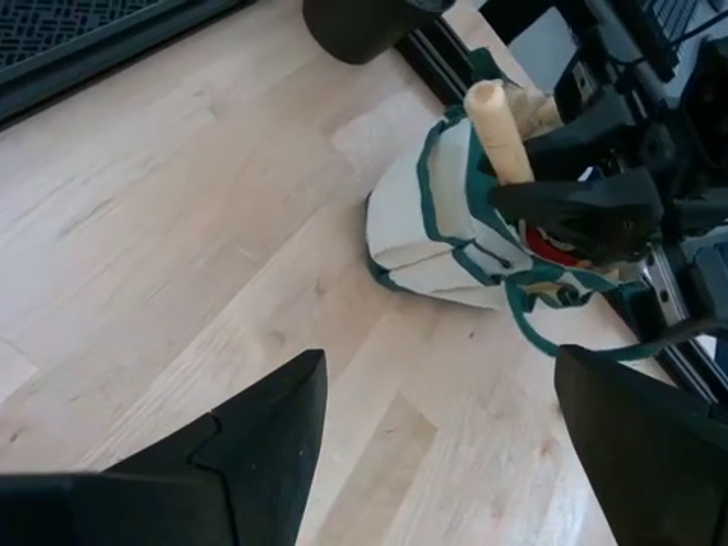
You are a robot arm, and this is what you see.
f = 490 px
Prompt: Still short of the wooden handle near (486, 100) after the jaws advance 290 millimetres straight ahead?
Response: No

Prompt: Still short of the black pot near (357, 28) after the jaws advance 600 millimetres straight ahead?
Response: No

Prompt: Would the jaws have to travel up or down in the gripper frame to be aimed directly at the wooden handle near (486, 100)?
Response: Move up.

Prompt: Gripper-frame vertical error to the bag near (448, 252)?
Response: Move the gripper 42 millimetres down.

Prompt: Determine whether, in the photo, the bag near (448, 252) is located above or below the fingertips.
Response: In the photo, the bag near (448, 252) is above the fingertips.

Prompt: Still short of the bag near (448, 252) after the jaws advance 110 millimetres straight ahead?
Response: Yes

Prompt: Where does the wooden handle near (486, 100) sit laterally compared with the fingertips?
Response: Estimate: 27 millimetres to the right.

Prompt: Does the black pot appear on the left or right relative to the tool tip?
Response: Left, as far as I can tell.

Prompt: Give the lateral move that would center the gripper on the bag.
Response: It comes to 26 millimetres to the right.

